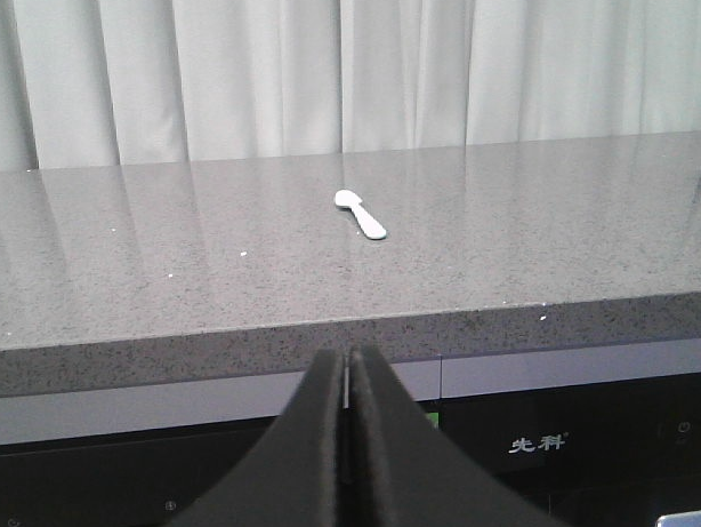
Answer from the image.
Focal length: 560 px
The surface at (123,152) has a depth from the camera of 99.6 cm.
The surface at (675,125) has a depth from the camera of 109.3 cm.
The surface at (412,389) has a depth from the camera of 47.9 cm.
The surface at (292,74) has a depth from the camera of 97.4 cm.
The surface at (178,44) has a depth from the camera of 93.7 cm.
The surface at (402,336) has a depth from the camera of 44.4 cm.
